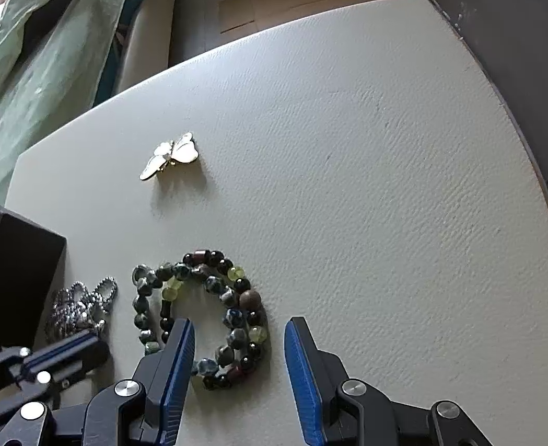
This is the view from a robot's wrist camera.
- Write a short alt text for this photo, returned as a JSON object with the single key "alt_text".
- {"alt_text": "Robot gripper fingers above a pale tabletop with jewellery lying on it"}
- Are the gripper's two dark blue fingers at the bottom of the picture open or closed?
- Open
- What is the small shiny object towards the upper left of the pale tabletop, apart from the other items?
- A butterfly-shaped ornament
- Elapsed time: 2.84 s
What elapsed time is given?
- The elapsed time given is 2.84 s.
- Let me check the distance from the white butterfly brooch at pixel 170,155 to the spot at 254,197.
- 6.1cm
